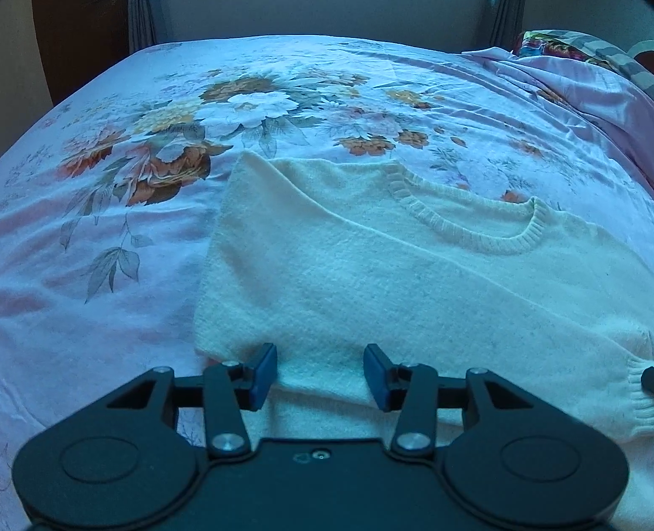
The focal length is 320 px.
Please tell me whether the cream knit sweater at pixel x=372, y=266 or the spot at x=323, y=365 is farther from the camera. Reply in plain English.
The cream knit sweater at pixel x=372, y=266, by depth.
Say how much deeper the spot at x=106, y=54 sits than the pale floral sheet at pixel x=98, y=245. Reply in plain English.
About 0.976m further away.
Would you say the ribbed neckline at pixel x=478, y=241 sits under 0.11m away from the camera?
no
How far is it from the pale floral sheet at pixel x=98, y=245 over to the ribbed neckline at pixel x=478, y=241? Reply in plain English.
About 0.314m apart.
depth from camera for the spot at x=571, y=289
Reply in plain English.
Depth: 0.207m.
